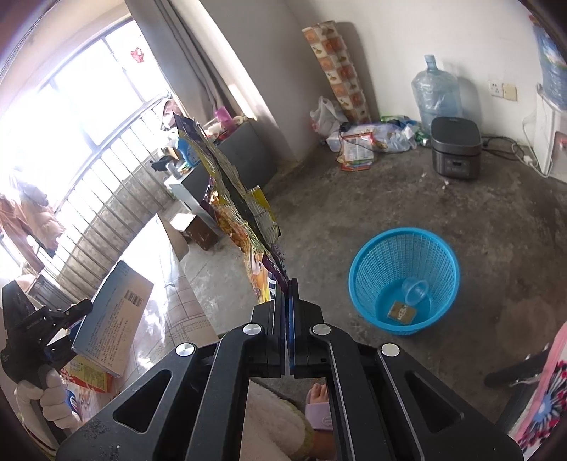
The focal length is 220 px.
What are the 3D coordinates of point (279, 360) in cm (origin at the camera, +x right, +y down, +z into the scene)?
(-0.4, 4.6, 7.0)

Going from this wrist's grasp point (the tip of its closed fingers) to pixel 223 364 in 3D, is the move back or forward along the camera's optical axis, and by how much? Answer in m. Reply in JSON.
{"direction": "back", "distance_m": 0.071}

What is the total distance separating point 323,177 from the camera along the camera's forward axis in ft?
3.75

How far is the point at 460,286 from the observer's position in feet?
1.61

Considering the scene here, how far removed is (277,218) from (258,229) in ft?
3.18

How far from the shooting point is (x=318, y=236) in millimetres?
887

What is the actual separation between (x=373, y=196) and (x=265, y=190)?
67.7 cm

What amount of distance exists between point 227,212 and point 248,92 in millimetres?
1281

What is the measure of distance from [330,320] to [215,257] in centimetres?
72.4

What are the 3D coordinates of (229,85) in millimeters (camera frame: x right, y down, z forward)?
(-383, -939, 1113)

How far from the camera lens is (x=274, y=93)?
3.547ft

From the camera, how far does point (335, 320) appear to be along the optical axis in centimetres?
62.8

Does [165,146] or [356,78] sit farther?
[165,146]

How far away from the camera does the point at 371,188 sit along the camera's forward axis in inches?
36.38

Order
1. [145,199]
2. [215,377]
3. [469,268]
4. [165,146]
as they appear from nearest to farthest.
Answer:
[215,377]
[469,268]
[165,146]
[145,199]

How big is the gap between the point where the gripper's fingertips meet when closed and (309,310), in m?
0.03

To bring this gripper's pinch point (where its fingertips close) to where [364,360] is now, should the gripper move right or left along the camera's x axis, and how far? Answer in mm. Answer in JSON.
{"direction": "right", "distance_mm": 26}

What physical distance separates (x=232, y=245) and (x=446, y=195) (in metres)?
1.04

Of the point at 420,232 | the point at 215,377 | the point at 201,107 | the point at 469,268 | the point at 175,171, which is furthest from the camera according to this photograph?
the point at 201,107

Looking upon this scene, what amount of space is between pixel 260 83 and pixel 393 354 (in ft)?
4.30

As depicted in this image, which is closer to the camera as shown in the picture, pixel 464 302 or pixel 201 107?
pixel 464 302

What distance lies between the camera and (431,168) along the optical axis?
0.83 metres

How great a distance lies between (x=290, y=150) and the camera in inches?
51.53

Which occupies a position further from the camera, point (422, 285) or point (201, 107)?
point (201, 107)

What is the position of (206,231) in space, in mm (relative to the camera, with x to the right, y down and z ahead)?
(-471, -9, 1170)

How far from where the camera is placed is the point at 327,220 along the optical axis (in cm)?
92.4

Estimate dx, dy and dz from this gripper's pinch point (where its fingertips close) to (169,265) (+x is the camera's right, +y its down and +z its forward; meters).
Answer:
(-0.229, 0.024, 0.233)
